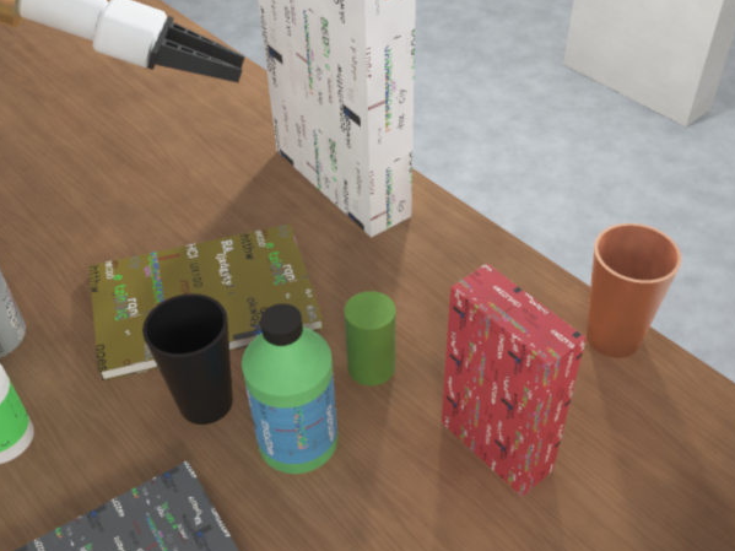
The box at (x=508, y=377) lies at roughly six hundred fourteen millimetres from the camera.
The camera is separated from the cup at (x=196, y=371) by six hundred eighty-one millimetres.
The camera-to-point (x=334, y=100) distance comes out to eight hundred thirty-five millimetres.
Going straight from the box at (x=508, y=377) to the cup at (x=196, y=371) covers two hundred forty-seven millimetres.
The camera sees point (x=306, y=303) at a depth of eight hundred twenty-three millimetres.
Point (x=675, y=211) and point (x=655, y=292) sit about one thousand two hundred twenty-two millimetres from each other.
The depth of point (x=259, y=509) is six hundred eighty-seven millimetres.
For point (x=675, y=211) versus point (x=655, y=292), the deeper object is point (x=675, y=211).
